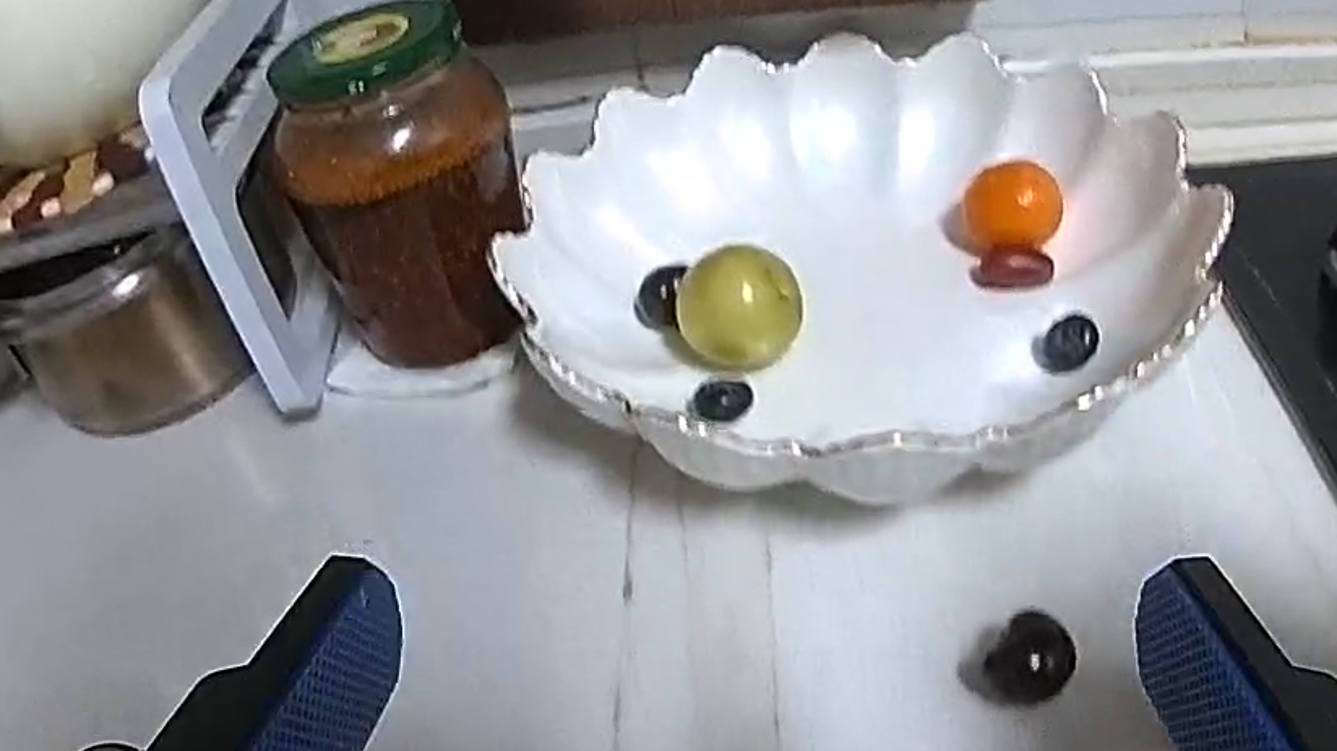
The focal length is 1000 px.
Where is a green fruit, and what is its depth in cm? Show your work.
Location: (739, 299)
Endpoints: (677, 307), (802, 307)
Size in the image = 802 - 677 = 125 px
Physical size ≈ 4.7 cm
Depth = focal length * physical size / size in the image = 1000 * 4.7 / 125 = 37.6 cm
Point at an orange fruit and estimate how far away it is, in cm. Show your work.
Location: (1008, 211)
Endpoints: (962, 206), (1061, 206)
Size in the image = 1061 - 962 = 99 px
Physical size ≈ 4.3 cm
Depth = focal length * physical size / size in the image = 1000 * 4.3 / 99 = 43.4 cm
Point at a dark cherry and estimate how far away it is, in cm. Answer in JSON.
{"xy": [1036, 659], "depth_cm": 26.5}
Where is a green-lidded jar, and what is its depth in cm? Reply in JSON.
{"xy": [395, 161], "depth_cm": 36.0}
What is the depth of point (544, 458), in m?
0.379
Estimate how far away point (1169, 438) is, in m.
0.352
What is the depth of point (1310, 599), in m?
0.285
